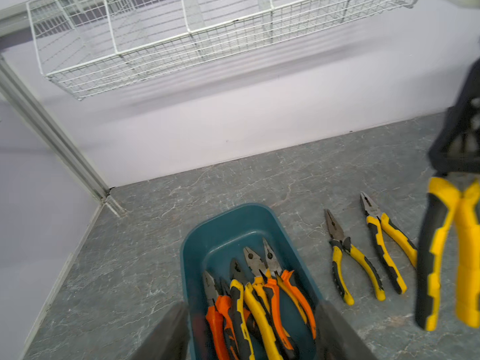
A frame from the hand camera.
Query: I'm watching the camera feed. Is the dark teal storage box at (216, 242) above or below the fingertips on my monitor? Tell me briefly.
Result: In the photo, the dark teal storage box at (216, 242) is above the fingertips.
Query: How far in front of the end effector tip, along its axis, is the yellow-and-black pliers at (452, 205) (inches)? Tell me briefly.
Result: About 3.3 inches along the axis.
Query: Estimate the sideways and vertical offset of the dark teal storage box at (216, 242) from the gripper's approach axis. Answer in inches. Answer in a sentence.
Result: In the gripper frame, pointing the fingers straight at the dark teal storage box at (216, 242) calls for a shift of 2.2 inches to the left and 7.3 inches down.
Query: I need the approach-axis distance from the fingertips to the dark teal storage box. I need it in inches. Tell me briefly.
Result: 10.5 inches more.
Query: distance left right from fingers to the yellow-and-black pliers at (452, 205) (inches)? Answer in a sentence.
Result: I'd say 6.2 inches to the right.
